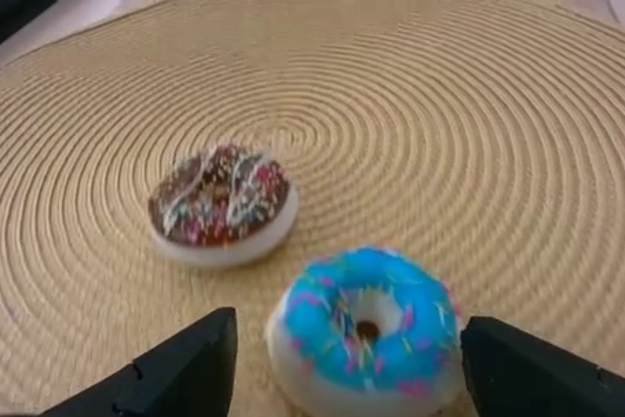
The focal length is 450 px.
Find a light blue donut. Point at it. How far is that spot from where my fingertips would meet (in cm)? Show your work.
Where the fingertips would meet: at (354, 329), depth ≈ 11.0 cm
Light blue donut: at (366, 281), depth ≈ 11.8 cm
Ahead = object depth − fingertip depth = 11.8 − 11.0 = 0.8 cm
Right of the fingertips ≈ 0.4 cm
Down from the fingertips ≈ -1.1 cm
Total distance = √(ahead² + right² + down²) = √(0.8² + 0.4² + (-1.1)²) = 1.4 cm
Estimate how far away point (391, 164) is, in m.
0.172
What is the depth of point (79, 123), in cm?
21.2
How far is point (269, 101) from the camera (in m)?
0.209
